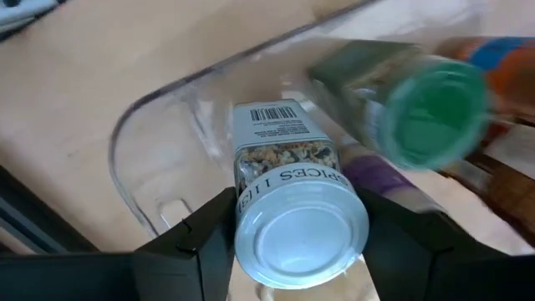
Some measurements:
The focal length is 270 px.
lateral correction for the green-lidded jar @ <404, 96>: Right.
